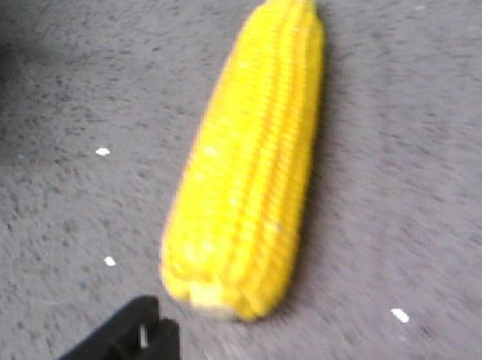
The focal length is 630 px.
(1) Which side would I find the corn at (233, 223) on relative to my fingers, left or right?
Solution: Left
(2) Along the approach vector, what's the offset from the TCP to the corn?
Solution: 11.5 cm
